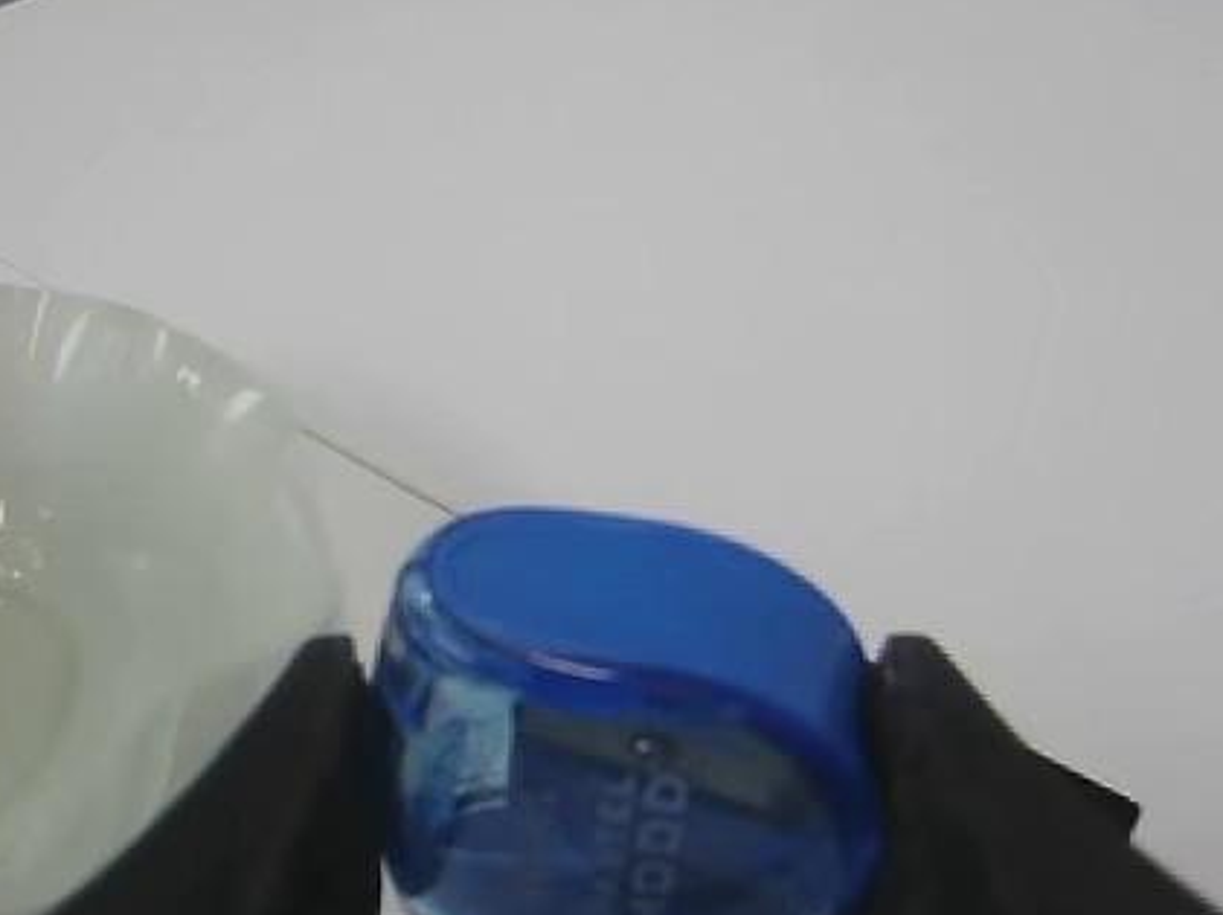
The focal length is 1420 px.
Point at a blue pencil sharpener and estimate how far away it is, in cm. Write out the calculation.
Pixel: (634, 791)
Edges: (393, 746), (861, 746)
Size in the image = 861 - 393 = 468 px
Physical size ~ 3.5 cm
Distance from the camera = focal length * physical size / size in the image = 1420 * 3.5 / 468 = 10.6 cm
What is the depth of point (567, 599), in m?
0.104
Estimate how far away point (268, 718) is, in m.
0.099
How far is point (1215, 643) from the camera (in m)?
0.387
